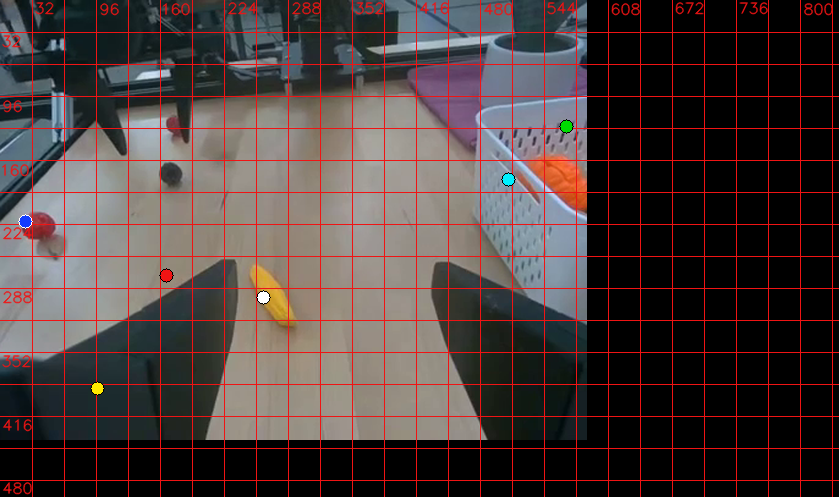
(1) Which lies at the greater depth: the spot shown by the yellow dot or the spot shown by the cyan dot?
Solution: spot shown by the cyan dot
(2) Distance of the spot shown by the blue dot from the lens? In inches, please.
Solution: 14.0
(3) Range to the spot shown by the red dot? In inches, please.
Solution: 12.4
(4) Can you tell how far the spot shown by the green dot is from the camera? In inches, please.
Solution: 11.8
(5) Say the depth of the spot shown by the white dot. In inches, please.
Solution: 10.9
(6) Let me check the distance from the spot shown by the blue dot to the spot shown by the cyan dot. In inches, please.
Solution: 15.5
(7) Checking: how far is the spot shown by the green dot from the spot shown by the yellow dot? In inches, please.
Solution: 14.1
